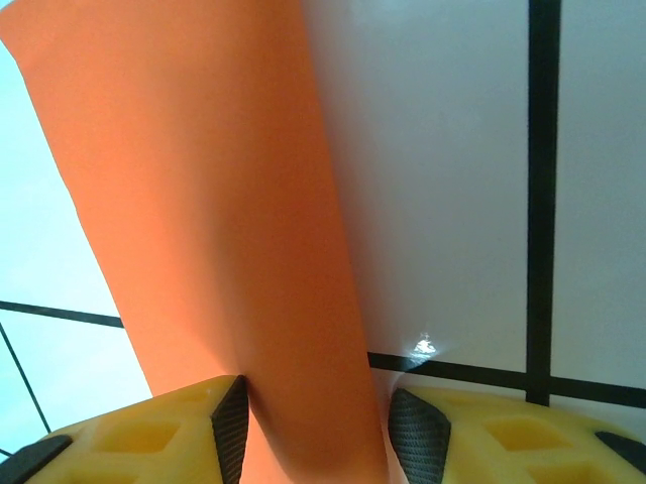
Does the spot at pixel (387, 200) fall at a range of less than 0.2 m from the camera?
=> yes
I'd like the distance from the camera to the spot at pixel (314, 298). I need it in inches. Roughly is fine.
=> approximately 3 in
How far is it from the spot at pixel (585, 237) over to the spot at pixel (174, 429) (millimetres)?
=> approximately 72 mm
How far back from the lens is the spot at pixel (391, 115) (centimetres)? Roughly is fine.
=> approximately 6 cm
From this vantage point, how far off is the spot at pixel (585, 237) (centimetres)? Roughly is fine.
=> approximately 6 cm
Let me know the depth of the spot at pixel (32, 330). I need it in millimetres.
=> approximately 141 mm
